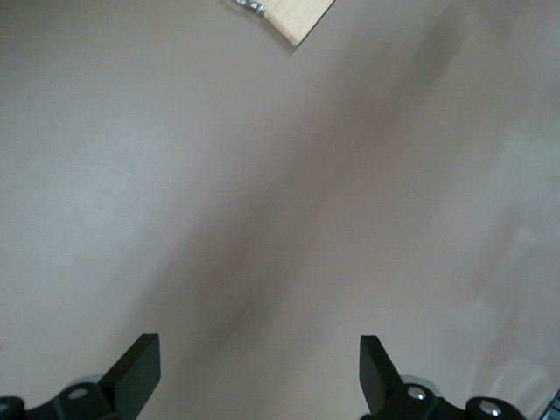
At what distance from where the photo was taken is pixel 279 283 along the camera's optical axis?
1.562 ft

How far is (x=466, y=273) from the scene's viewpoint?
1.984ft

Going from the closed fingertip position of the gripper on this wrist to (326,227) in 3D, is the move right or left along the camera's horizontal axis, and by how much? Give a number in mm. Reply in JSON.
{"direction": "right", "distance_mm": 75}

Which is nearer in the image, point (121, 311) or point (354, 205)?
point (121, 311)

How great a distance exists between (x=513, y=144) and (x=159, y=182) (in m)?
0.64

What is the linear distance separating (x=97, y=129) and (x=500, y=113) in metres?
0.67

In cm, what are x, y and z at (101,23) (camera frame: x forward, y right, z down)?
(39.0, -21.0, -22.1)

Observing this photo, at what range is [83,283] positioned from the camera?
1.277 feet

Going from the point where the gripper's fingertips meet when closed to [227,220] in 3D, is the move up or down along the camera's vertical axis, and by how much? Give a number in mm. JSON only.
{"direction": "up", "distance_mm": 53}

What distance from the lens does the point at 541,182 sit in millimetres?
673

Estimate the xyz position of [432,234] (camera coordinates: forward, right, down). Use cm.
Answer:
(57.4, 25.4, 3.6)

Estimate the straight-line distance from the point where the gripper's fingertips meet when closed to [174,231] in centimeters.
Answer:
29.1

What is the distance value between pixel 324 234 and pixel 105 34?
375mm

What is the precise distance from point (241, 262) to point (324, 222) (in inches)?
5.29

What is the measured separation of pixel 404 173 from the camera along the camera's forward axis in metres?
0.55

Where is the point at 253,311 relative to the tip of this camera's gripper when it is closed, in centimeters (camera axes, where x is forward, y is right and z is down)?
(29.9, -3.0, 7.1)

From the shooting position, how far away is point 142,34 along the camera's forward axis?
0.41 meters

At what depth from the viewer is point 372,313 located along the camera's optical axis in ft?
1.75

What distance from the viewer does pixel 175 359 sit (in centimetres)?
42.7

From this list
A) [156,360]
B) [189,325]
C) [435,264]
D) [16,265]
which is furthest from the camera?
[435,264]

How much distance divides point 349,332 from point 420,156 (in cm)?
30.9

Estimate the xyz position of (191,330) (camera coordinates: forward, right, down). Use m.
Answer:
(0.434, -0.118, 0.150)

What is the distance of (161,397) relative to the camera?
0.42 meters

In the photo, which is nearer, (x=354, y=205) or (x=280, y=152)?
(x=280, y=152)

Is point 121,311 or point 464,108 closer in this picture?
point 121,311

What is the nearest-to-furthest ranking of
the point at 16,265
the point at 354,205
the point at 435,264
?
1. the point at 16,265
2. the point at 354,205
3. the point at 435,264

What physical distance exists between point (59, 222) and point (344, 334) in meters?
0.41
